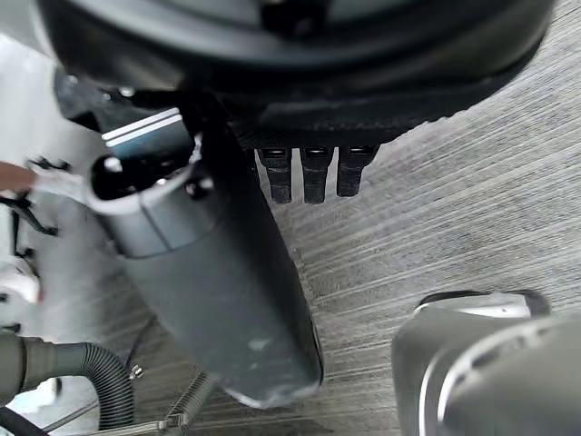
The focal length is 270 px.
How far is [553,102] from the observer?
500 millimetres

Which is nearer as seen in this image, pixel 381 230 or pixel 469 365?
pixel 469 365

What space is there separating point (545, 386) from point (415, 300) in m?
0.474

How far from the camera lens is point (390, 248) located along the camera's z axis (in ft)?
1.989

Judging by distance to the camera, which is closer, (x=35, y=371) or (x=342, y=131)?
(x=342, y=131)

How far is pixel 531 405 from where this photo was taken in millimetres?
124

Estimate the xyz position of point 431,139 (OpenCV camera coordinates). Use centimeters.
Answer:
(29.7, -17.9, 59.5)

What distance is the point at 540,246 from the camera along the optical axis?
1.588 ft

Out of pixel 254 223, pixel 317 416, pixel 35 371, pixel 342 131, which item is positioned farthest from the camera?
pixel 317 416

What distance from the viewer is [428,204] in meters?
0.580

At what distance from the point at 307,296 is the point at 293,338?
0.636 m

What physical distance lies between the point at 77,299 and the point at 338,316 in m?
1.255

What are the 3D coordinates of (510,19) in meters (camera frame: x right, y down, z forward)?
(0.035, -0.033, 0.044)

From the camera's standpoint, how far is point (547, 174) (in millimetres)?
490

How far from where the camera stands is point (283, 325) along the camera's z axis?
0.238 ft

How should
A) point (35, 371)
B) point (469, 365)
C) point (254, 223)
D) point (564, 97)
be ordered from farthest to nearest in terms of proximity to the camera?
1. point (564, 97)
2. point (35, 371)
3. point (469, 365)
4. point (254, 223)

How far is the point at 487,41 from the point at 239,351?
82mm

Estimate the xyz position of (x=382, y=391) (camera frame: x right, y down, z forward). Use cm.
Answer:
(18.6, 35.3, 58.0)

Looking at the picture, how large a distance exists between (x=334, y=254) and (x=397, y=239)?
0.150 meters

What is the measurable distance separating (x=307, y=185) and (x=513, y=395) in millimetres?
144

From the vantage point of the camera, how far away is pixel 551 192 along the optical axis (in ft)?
1.592

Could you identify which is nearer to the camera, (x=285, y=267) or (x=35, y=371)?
(x=285, y=267)

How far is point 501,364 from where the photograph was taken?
108 millimetres
